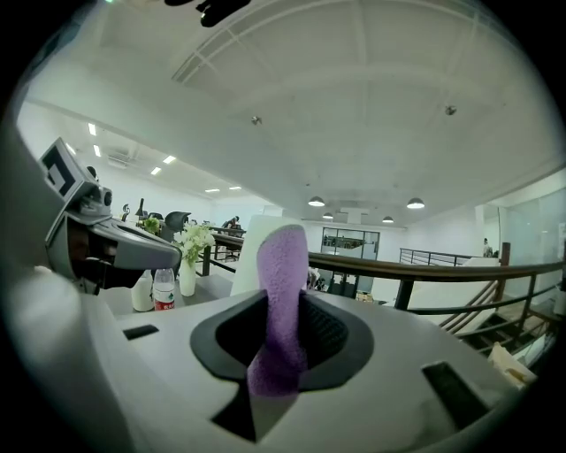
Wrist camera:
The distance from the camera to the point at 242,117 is 2.40 metres.
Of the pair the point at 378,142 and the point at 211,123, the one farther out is the point at 378,142.
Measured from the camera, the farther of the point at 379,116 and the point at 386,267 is the point at 379,116.
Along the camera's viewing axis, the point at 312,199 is 3.90 metres out.
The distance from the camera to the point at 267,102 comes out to 2.02 metres.
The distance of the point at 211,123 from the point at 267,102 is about 1.17 metres.
